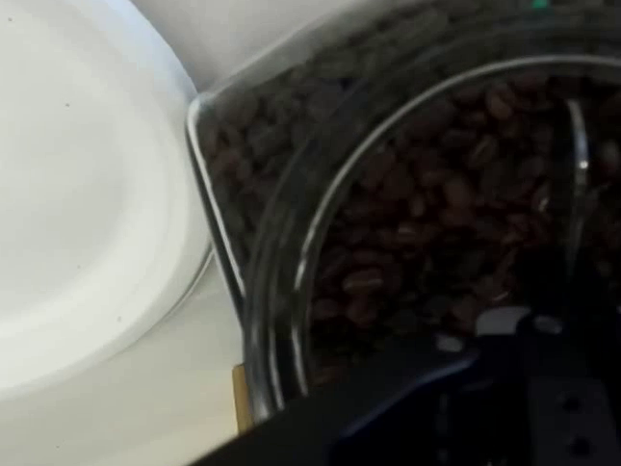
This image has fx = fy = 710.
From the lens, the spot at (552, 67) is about 5.4 inches away.
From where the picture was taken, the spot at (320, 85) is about 6.7 inches away.
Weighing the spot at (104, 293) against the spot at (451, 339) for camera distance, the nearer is the spot at (451, 339).
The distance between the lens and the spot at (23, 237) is 11.3 inches.
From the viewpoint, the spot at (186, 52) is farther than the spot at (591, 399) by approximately 6.1 inches.
